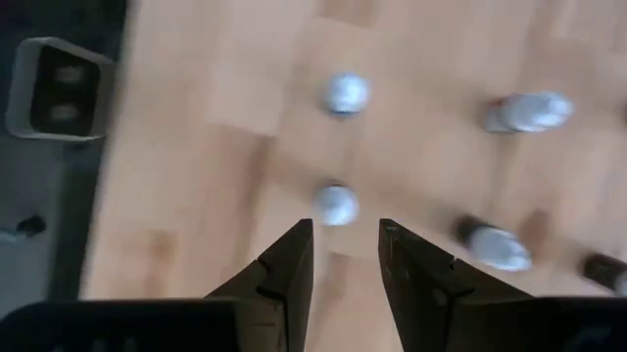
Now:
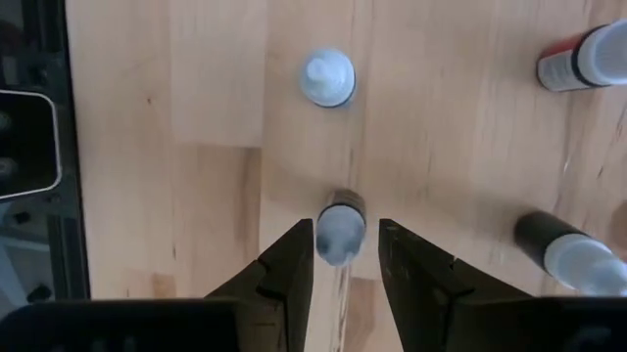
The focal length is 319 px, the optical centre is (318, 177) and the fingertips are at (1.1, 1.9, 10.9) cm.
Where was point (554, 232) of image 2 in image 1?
[484, 233]
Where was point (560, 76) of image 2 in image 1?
[495, 121]
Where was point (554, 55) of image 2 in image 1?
[493, 107]
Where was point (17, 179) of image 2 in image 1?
[77, 123]
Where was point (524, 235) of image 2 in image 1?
[462, 231]
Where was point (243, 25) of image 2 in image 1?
[278, 41]
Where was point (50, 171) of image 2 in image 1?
[89, 124]
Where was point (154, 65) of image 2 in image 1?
[203, 56]
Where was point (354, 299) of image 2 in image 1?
[329, 271]
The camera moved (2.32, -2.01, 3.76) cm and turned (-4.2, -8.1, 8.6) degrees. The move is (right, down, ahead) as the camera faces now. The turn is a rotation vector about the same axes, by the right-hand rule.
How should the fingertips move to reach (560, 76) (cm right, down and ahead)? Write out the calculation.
Same point in image 1: (495, 121)
Lens distortion: small
With the camera's turn undone = (495, 121) rotated by (4.2, 8.1, -8.6) degrees = (550, 57)
Shift in y = 57 − 76 = -19 px
Pixels from centre = 57 − 177 = -120 px
Depth = (focal length × move down − pixels from centre × move ahead) / shift = (319 × (-2.01) − (-120) × 3.76) / (-19) = (-641.19 − (-451.2)) / (-19) = -189.99 / (-19) = 10.0 cm
Right of the camera = (x − centre x) × depth / focal length = (560 − 318) × 10.0 / 319 = 7.6 cm
Down from the camera = (y − centre y) × depth / focal length = (76 − 177) × 10.0 / 319 = -3.2 cm
From the fingertips = (right, down, depth) − fingertips = (7.6, -3.2, 10.0) − (1.1, 1.9, 10.9) = (6.5, -5.1, -0.9) cm
Between the fingers? no
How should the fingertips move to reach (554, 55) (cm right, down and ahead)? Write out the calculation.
Same point in image 1: (493, 107)
Lens distortion: small
With the camera's turn undone = (493, 107) rotated by (4.2, 8.1, -8.6) degrees = (546, 42)
Shift in y = 42 − 55 = -13 px
Pixels from centre = 42 − 177 = -135 px
Depth = (focal length × move down − pixels from centre × move ahead) / shift = (319 × (-2.01) − (-135) × 3.76) / (-13) = (-641.19 − (-507.6)) / (-13) = -133.59 / (-13) = 10.3 cm
Right of the camera ≈ 7.8 cm
Down from the camera ≈ -4.0 cm
From the fingertips = (right, down, depth) − fingertips = (7.8, -4.0, 10.3) − (1.1, 1.9, 10.9) = (6.7, -5.9, -0.6) cm
Between the fingers? no
